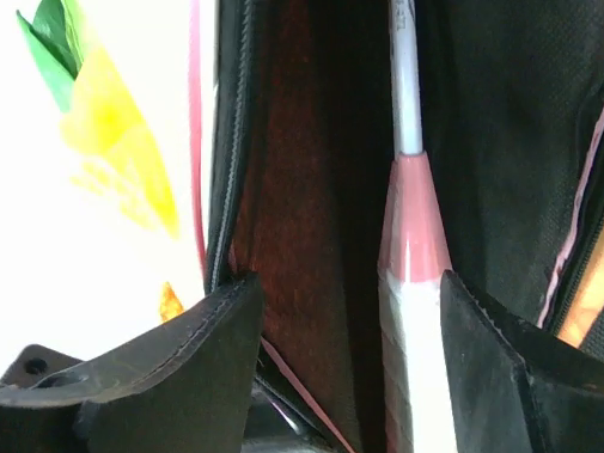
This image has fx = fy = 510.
| measured depth of point 17,196 | 609 mm |
| nearest pick (point 141,433, point 13,274) | point 141,433 |
| distance from camera to point 176,414 | 82 mm |
| depth reading for point 101,350 | 717 mm |
| camera-to-point 172,378 distance | 80 mm |
| point 461,392 camera range | 115 mm |
